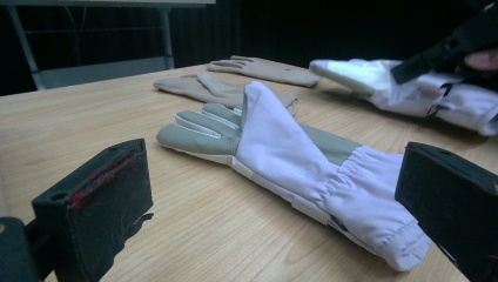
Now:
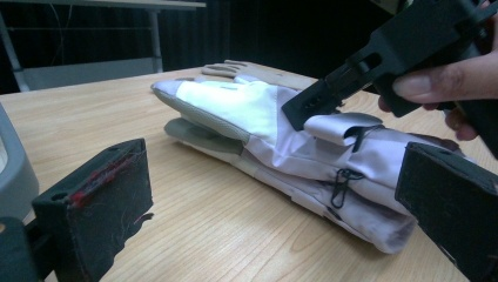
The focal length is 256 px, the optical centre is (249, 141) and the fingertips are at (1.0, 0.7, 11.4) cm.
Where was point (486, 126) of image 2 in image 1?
out of view
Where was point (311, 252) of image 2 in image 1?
[309, 263]
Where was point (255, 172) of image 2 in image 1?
[252, 174]
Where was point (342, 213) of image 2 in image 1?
[347, 223]
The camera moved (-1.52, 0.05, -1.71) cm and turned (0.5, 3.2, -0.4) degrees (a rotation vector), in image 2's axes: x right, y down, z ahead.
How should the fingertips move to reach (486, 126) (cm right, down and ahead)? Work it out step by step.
Same point in image 1: out of view, so can't triangulate
Depth by eye ~ 15.9 cm
Right of the camera ~ 14.9 cm
Down from the camera ~ -0.9 cm
From the fingertips = (right, down, depth) - fingertips = (14.9, -0.9, 15.9) - (1.0, 0.7, 11.4) = (13.9, -1.6, 4.5) cm
Would closing now pinch that exact spot? no
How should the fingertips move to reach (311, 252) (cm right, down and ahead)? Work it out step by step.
Same point in image 1: (309, 263)
Lens distortion: small
With the camera's turn undone = (309, 263) rotated by (-0.5, -3.2, 0.4) degrees = (293, 265)
Parallax in x = 293 - 311 = -18 px
Pixels from centre = 293 - 249 = 44 px
Depth = (focal length * move right - pixels from centre * move ahead) / parallax = (256 * (-1.52) - 44 * (-1.71)) / (-18) = (-389.12 - (-75.24)) / (-18) = -313.88 / (-18) = 17.4 cm
Right of the camera = (x - centre x) * depth / focal length = (311 - 249) * 17.4 / 256 = 4.2 cm
Down from the camera = (y - centre y) * depth / focal length = (252 - 141) * 17.4 / 256 = 7.5 cm
From the fingertips = (right, down, depth) - fingertips = (4.2, 7.5, 17.4) - (1.0, 0.7, 11.4) = (3.2, 6.8, 6.0) cm
Would closing now pinch that exact spot? no
